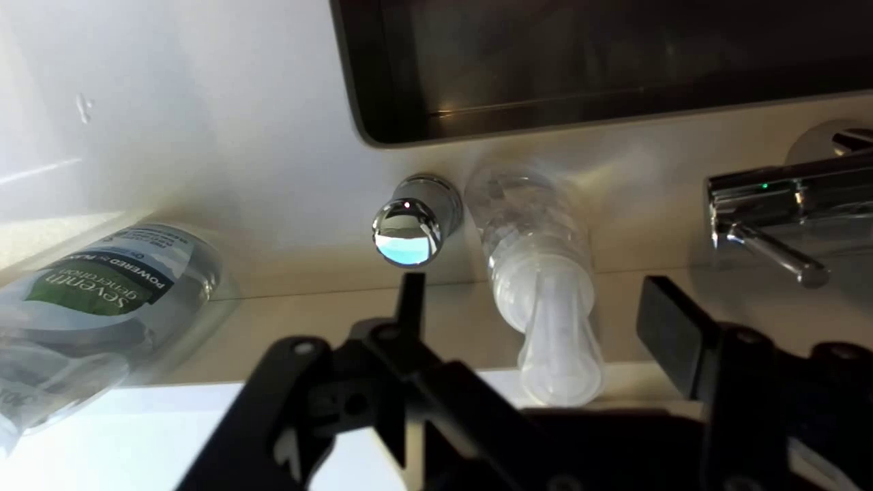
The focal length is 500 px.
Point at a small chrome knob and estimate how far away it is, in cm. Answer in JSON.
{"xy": [417, 220], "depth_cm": 27.2}
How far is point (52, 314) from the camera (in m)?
0.245
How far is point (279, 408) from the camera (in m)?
0.093
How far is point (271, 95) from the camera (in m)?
0.310
